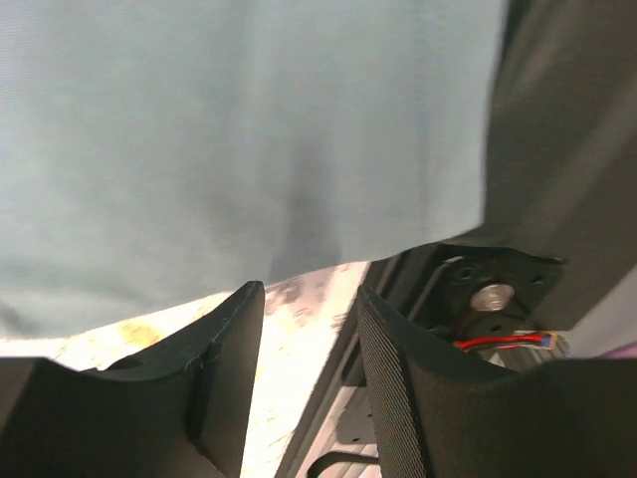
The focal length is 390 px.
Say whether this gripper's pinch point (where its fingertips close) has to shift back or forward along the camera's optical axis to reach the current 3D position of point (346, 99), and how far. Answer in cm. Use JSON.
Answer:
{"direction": "back", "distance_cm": 2.6}

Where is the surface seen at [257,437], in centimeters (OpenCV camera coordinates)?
(-3.9, 14.4, 28.6)

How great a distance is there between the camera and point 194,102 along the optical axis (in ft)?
0.390

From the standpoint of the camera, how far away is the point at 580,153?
0.487 feet

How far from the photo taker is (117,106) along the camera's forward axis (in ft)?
0.383

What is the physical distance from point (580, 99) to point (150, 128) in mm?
145

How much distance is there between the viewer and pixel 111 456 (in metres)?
0.044

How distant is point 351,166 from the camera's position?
14.0 cm

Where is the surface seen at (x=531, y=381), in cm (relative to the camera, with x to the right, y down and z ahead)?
(2.0, 1.2, 3.5)

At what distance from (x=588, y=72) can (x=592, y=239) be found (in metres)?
0.088

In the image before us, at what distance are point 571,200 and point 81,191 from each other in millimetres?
193

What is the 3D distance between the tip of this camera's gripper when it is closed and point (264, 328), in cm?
5.9

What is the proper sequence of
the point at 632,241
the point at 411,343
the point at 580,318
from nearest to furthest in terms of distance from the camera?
the point at 411,343 < the point at 632,241 < the point at 580,318

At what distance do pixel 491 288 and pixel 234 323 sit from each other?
145mm

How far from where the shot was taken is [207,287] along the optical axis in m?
0.172

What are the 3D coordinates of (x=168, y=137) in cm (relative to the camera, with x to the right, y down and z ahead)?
(-4.6, -3.4, 12.5)

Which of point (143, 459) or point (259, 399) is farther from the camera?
point (259, 399)

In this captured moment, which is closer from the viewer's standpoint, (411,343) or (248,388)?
(411,343)

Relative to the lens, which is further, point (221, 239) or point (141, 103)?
point (221, 239)

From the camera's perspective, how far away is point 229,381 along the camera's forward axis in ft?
0.284

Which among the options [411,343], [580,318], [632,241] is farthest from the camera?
[580,318]

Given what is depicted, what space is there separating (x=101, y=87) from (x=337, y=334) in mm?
154

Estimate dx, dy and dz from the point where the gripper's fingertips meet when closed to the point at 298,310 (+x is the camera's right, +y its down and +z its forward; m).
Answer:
(-0.005, 0.015, 0.042)

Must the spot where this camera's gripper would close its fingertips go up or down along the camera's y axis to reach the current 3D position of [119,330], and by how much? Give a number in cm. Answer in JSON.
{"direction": "down", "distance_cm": 2.4}

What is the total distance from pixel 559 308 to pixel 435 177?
0.431 ft

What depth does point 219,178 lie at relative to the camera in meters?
0.137

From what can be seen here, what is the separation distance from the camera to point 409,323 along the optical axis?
0.101m
